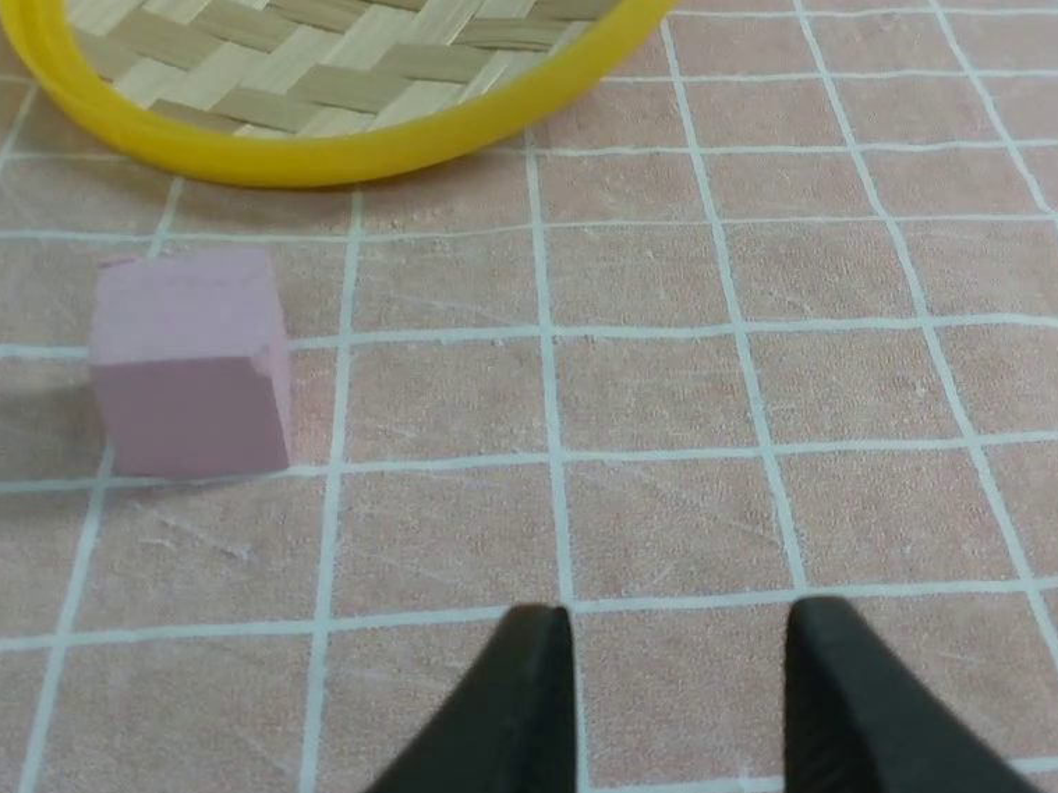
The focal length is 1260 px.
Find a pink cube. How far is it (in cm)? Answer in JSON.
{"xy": [190, 360], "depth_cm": 24.8}
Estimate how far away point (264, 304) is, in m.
0.260
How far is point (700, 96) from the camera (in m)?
0.384
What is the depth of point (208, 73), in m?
0.366
